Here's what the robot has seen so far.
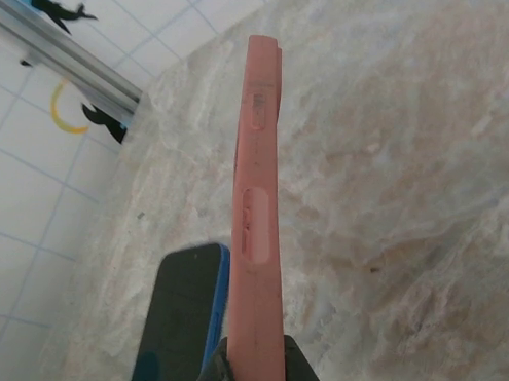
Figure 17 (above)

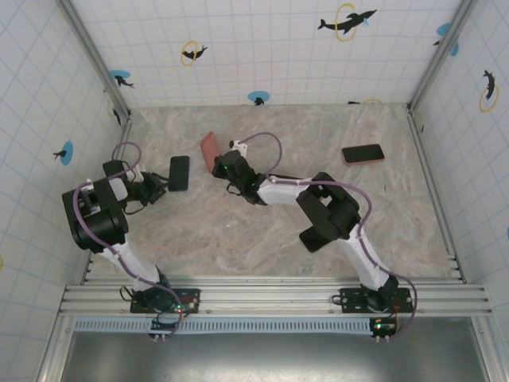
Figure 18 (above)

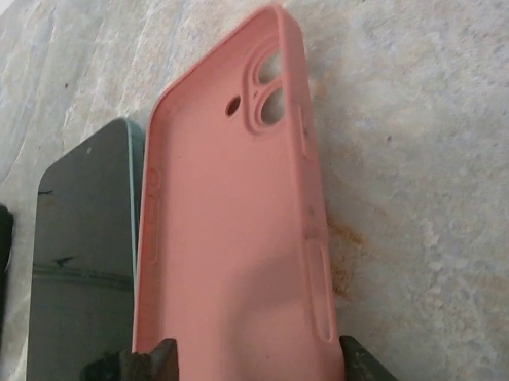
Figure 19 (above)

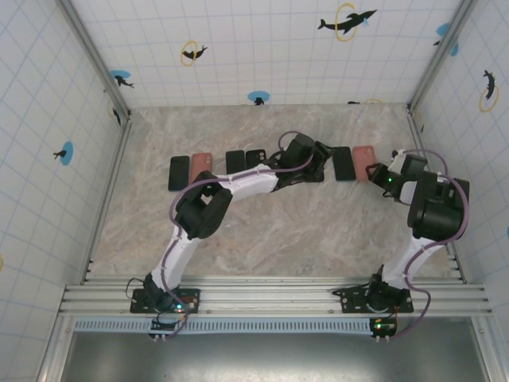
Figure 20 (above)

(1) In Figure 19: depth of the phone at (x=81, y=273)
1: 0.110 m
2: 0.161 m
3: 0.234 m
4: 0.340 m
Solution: 2
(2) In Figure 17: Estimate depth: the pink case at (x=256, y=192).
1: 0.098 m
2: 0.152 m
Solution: 1
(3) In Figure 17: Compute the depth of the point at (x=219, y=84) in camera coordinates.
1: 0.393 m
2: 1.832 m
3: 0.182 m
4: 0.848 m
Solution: 1
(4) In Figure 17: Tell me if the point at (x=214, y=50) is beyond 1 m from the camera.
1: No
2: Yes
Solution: 1
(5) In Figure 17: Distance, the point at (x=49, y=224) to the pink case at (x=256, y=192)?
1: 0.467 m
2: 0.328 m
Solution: 1
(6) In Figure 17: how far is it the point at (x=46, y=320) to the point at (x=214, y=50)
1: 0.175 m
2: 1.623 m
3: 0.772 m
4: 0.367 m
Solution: 4
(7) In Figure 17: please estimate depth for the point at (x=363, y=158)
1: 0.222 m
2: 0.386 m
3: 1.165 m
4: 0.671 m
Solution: 1
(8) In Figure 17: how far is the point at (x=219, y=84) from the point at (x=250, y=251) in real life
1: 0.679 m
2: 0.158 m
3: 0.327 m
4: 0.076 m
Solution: 3
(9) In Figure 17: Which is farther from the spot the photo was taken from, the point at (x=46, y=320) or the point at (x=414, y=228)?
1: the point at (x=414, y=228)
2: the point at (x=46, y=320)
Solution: 2
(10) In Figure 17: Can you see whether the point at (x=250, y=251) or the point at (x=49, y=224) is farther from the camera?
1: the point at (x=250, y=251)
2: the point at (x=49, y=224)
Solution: 2
